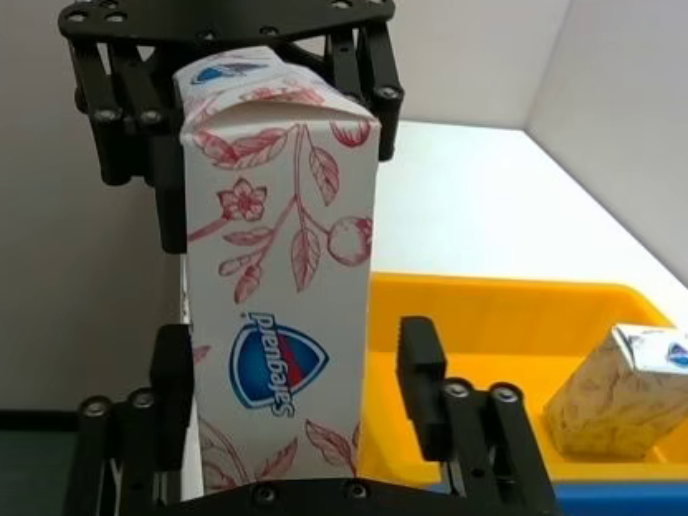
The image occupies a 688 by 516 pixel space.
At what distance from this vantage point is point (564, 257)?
67.7cm

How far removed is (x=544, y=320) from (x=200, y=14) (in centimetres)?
38.7

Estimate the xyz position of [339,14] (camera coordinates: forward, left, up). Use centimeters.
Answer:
(17.3, 0.1, 6.5)

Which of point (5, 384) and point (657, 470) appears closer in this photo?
point (657, 470)

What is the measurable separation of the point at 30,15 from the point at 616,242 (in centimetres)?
72.8

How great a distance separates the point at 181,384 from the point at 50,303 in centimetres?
96.4

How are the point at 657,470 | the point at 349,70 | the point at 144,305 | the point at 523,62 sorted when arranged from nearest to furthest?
1. the point at 349,70
2. the point at 657,470
3. the point at 523,62
4. the point at 144,305

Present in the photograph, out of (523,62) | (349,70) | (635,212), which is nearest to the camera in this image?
(349,70)

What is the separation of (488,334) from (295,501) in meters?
0.387

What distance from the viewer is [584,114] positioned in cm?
83.4

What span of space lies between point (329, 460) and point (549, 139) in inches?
32.52

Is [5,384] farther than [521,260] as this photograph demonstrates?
Yes

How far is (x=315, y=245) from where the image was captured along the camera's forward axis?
0.134 meters

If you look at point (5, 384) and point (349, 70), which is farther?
point (5, 384)

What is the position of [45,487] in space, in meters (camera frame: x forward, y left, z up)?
(1.090, 0.528, -0.406)

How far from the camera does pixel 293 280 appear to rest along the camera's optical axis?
136 mm

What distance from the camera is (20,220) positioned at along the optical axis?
0.918 m

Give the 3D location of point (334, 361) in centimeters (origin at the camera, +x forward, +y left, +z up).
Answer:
(14.5, 0.2, -2.3)

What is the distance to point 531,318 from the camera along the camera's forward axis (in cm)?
48.5

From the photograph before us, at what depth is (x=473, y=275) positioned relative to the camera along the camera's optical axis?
624 millimetres

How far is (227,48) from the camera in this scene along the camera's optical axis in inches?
6.11

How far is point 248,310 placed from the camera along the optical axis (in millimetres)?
138

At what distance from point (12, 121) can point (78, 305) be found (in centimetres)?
32.3
